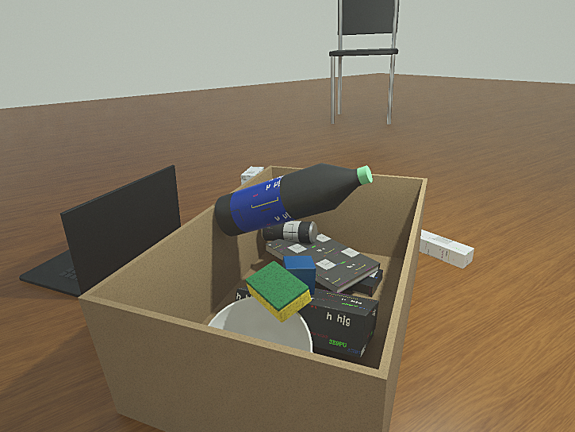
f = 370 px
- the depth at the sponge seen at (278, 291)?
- 560 millimetres
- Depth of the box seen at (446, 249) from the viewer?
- 916 millimetres
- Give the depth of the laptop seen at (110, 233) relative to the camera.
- 887 millimetres
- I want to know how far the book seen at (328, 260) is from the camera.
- 841 millimetres
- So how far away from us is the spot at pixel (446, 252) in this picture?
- 917 millimetres
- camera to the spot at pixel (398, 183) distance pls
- 872 millimetres
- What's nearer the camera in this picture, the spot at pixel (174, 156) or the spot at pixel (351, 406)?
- The spot at pixel (351, 406)
